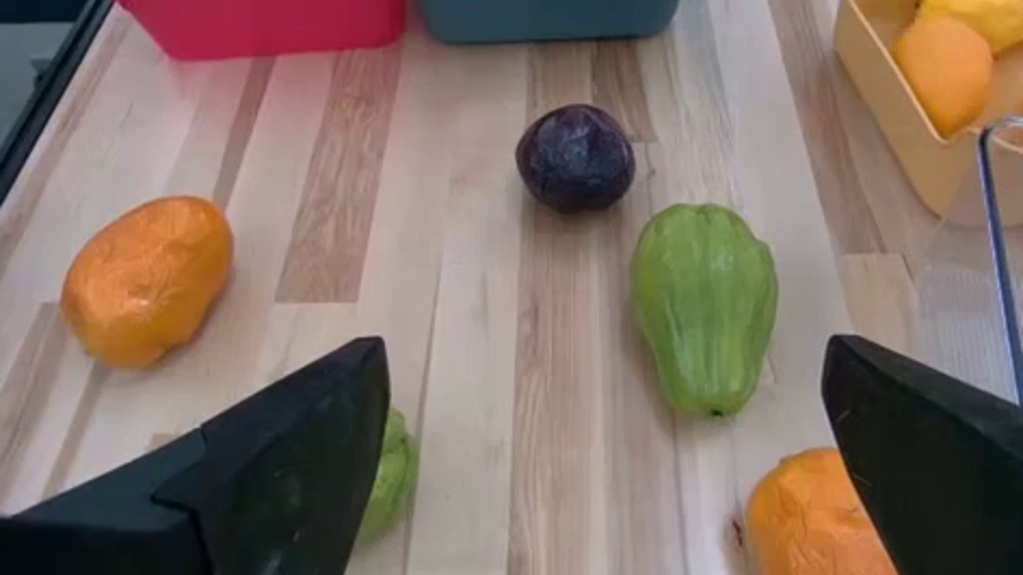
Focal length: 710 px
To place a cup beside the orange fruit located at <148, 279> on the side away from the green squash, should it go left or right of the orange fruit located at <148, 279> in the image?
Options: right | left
left
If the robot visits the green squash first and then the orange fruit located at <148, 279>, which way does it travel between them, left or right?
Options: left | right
left
